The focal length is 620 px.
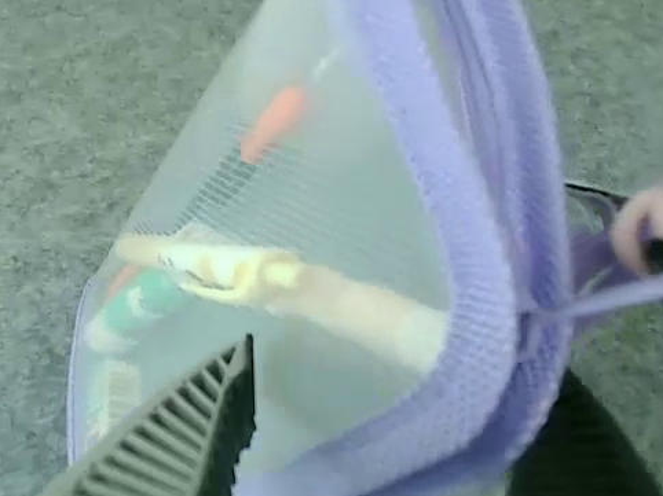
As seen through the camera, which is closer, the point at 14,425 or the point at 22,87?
the point at 14,425

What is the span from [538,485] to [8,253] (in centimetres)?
26.4

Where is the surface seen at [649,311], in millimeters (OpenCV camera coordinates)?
(164, 33, 329)

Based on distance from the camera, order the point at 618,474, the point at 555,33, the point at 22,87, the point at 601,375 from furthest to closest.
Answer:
the point at 555,33 → the point at 22,87 → the point at 601,375 → the point at 618,474

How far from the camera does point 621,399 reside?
0.300m

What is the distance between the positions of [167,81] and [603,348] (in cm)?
27.2

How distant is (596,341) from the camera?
31.4 centimetres

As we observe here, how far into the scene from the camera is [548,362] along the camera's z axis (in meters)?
0.097

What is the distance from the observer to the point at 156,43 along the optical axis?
1.201 ft

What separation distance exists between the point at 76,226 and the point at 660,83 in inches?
14.80

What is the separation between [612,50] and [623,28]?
1.11 inches

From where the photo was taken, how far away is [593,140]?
0.385 meters

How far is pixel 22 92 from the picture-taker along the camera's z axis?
1.086 ft

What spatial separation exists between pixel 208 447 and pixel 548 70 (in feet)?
1.253

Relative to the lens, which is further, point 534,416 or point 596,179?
point 596,179

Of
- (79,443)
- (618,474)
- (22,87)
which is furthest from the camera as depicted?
(22,87)

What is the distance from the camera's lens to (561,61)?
1.371ft

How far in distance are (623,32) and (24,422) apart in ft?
1.448

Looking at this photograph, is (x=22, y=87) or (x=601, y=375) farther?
(x=22, y=87)

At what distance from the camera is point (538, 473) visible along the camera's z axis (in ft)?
0.305

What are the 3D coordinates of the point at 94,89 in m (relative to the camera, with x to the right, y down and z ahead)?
(-0.131, -0.088, 0.341)

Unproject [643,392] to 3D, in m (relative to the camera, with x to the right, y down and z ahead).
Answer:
(0.148, 0.069, 0.304)

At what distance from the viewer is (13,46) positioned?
346 mm
